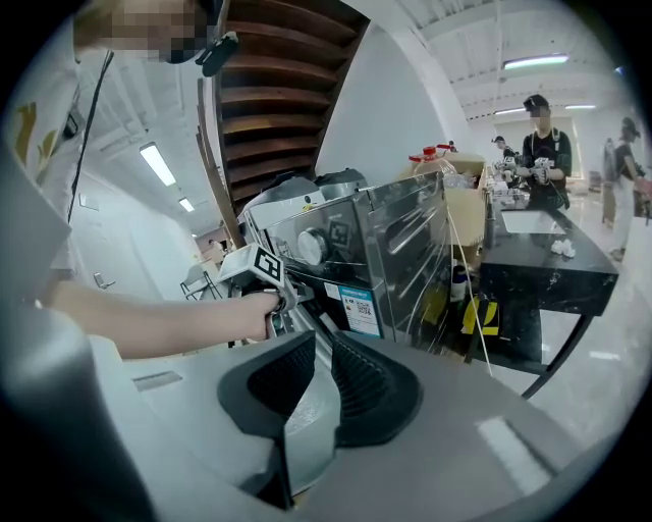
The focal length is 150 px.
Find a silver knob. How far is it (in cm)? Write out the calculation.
Location: (313, 247)
Opposite edges: (301, 232), (323, 259)
Apparent size = sqrt((323 - 301)**2 + (259 - 232)**2) = 35 px
Real size ~ 6.1 cm
Depth = focal length * real size / apparent size = 150 * 6.1 / 35 = 26.1 cm
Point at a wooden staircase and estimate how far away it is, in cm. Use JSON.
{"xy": [263, 125], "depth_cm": 108.3}
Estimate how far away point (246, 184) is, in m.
1.614
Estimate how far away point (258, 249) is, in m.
0.234
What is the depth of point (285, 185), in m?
0.879
